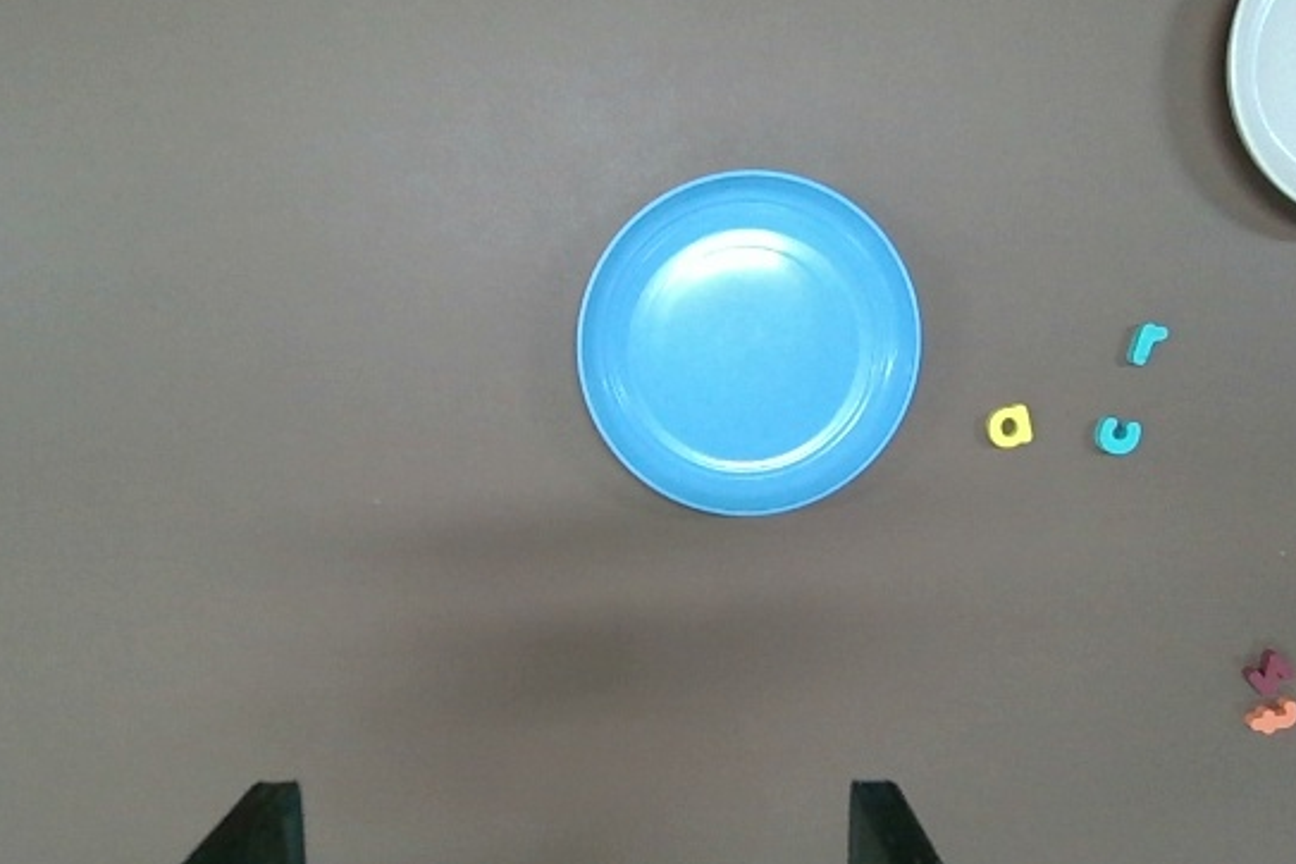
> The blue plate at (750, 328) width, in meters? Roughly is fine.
Somewhere near 0.20 m.
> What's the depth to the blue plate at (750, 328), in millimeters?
Maybe 546 mm.
